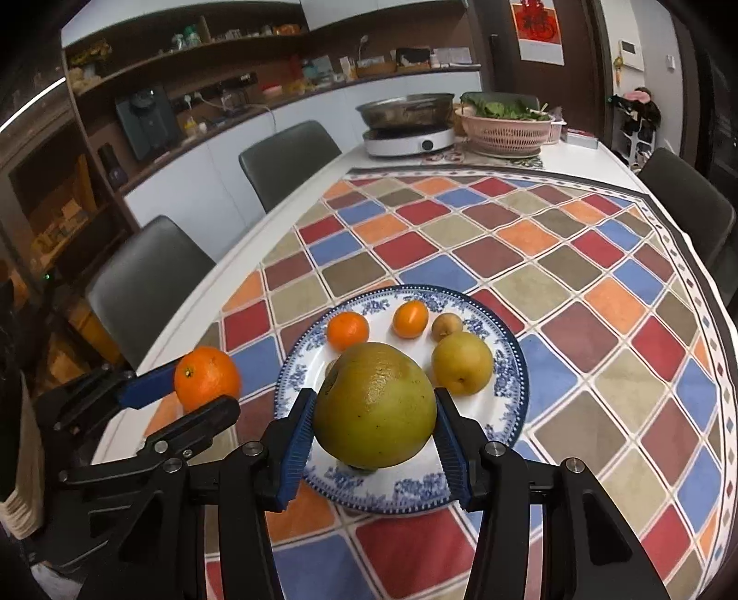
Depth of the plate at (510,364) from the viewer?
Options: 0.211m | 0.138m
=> 0.211m
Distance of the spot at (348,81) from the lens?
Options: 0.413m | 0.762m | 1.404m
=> 1.404m
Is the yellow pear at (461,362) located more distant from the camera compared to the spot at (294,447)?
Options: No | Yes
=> Yes
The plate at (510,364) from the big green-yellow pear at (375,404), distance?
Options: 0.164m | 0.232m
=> 0.164m
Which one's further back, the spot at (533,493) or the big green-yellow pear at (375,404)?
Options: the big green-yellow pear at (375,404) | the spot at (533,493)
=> the big green-yellow pear at (375,404)
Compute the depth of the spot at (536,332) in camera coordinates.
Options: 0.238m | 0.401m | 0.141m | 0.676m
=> 0.238m
